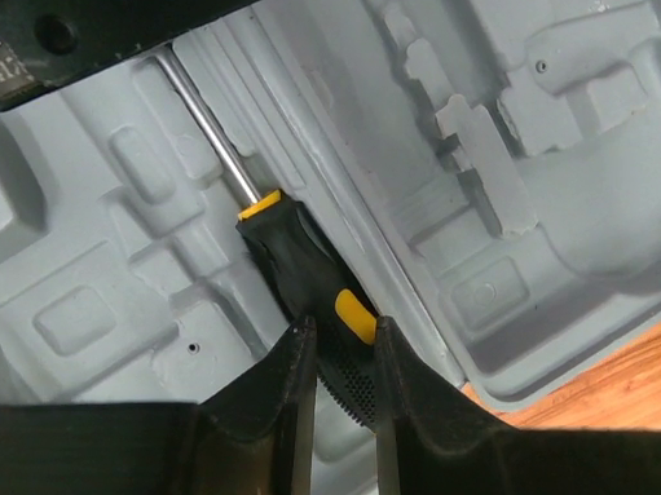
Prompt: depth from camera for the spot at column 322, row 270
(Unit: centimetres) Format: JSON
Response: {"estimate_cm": 13.6}

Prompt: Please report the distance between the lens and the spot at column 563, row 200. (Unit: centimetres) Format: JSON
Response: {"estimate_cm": 16.1}

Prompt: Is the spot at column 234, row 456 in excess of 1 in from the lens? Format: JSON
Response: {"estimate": true}

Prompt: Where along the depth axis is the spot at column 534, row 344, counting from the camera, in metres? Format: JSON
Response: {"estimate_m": 0.164}

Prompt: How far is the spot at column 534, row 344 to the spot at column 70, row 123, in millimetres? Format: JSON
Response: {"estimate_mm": 154}

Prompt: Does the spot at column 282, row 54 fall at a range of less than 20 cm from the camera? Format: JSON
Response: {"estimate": true}

